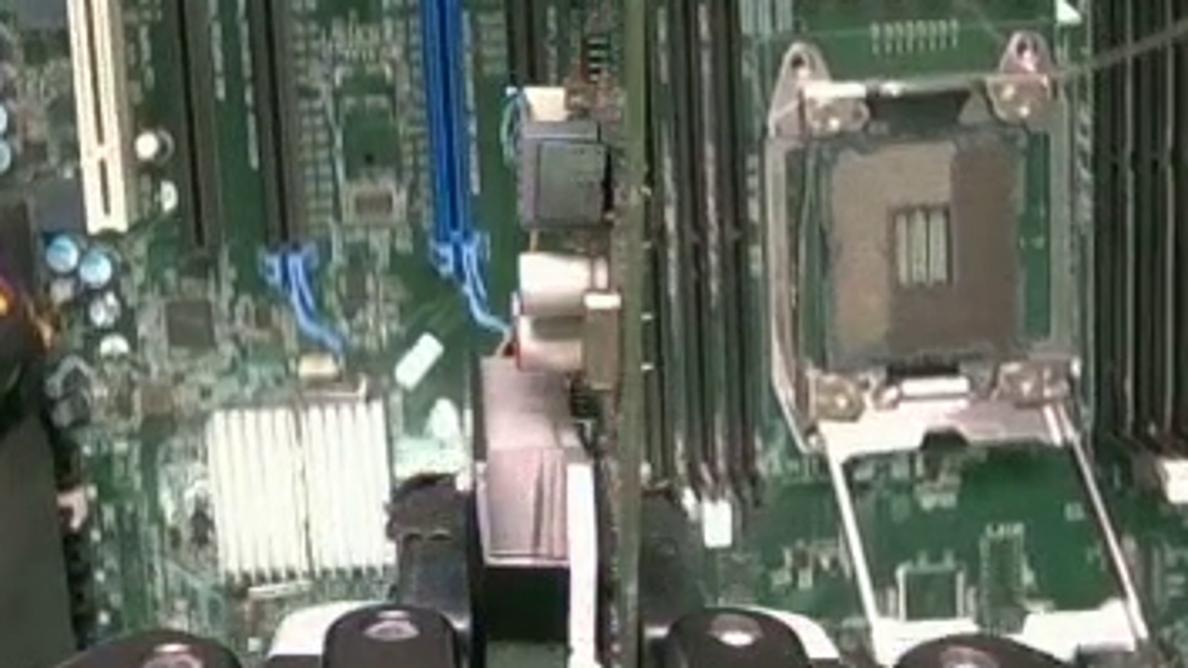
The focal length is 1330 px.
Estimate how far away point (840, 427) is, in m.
0.32
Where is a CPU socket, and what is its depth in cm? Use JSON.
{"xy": [927, 250], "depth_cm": 32.7}
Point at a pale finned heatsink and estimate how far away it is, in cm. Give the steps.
Pixel: (300, 481)
Opposite edges: (294, 403), (304, 577)
Apparent size = √((304 - 294)² + (577 - 403)²) = 174 px
Actual size ≈ 4.4 cm
Distance from the camera = focal length · actual size / apparent size = 1330 · 4.4 / 174 = 33.6 cm
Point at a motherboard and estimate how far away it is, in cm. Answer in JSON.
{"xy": [300, 166], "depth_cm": 32.0}
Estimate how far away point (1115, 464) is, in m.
0.33
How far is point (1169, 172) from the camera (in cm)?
32.6
